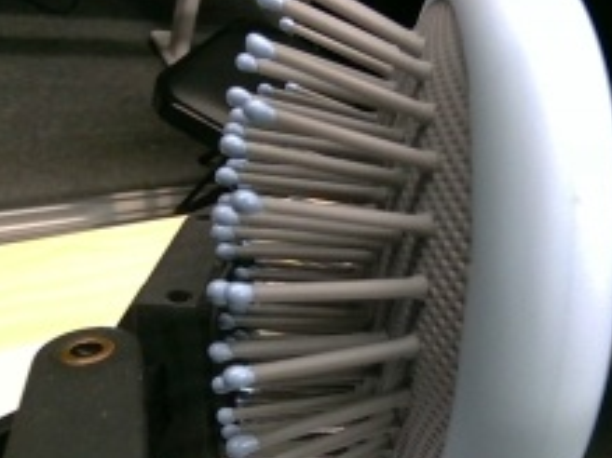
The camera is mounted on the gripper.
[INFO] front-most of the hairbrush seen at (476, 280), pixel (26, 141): The hairbrush seen at (476, 280).
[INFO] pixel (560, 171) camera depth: 61 mm.
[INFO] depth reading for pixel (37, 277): 418 mm.
